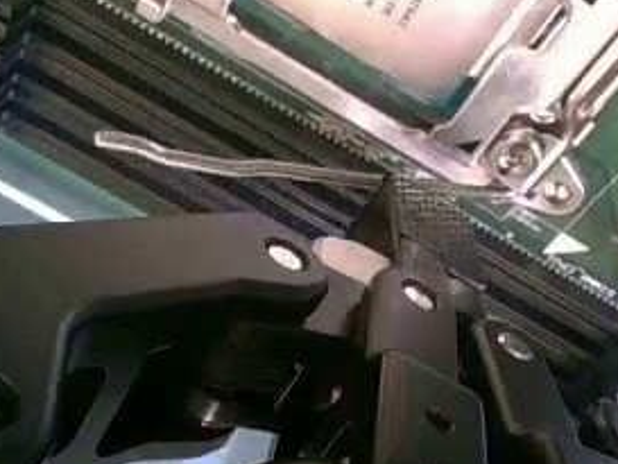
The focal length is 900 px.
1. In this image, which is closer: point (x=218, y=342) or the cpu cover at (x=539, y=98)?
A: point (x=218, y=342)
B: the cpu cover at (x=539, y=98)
A
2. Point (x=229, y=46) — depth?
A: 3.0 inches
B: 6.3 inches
B
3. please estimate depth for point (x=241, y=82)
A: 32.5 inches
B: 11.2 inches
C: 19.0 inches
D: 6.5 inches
D
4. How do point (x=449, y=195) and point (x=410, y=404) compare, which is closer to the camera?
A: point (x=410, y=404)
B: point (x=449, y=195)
A
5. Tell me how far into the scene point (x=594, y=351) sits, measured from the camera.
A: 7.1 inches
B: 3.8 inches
A
